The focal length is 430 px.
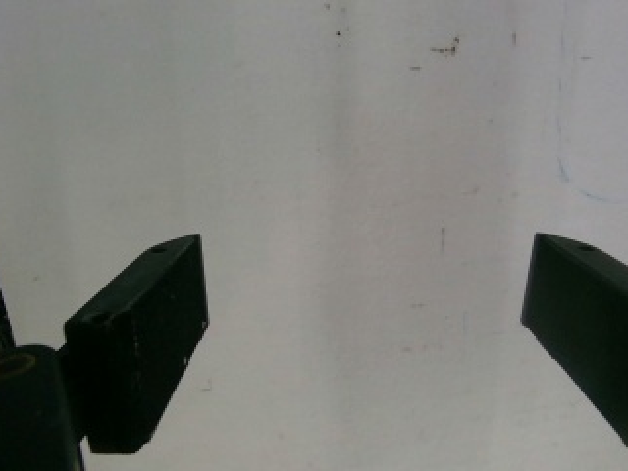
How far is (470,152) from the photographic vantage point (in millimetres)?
216

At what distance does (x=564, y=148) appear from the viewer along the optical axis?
8.53 inches

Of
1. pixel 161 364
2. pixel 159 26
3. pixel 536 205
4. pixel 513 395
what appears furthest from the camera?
pixel 513 395

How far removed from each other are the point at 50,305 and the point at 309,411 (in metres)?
0.152

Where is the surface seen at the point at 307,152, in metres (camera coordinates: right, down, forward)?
(-0.003, -0.042, 0.214)

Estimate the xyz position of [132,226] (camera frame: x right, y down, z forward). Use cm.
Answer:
(-9.2, -0.5, 22.0)

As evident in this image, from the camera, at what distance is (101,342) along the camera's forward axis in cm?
6.5

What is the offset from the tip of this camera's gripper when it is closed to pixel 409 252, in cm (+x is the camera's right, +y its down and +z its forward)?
(3.9, 0.2, 11.5)

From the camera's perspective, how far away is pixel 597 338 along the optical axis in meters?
0.077

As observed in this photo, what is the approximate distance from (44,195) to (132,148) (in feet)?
0.167

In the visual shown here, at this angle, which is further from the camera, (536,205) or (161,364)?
(536,205)

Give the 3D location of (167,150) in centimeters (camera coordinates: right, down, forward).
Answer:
(-7.2, -4.2, 21.2)

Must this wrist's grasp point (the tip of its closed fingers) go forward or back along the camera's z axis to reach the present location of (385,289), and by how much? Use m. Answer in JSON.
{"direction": "forward", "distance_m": 0.119}

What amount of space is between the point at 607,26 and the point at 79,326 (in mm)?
256

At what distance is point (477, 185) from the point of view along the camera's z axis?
220mm

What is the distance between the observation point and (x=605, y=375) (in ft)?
0.247

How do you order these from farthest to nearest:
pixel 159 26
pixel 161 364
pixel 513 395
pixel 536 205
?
1. pixel 513 395
2. pixel 536 205
3. pixel 159 26
4. pixel 161 364

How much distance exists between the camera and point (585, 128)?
8.46 inches

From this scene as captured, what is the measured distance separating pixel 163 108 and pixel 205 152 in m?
0.028

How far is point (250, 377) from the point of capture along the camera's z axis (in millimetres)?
240

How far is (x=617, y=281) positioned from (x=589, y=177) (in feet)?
0.583

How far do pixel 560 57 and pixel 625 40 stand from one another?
0.111ft

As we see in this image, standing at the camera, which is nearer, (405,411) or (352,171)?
(352,171)

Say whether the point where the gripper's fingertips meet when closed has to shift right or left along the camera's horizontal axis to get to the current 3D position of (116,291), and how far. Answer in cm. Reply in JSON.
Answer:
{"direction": "left", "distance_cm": 4.6}

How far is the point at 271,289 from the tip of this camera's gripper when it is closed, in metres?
0.124

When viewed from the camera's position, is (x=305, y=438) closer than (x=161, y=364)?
No

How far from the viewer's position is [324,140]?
213mm
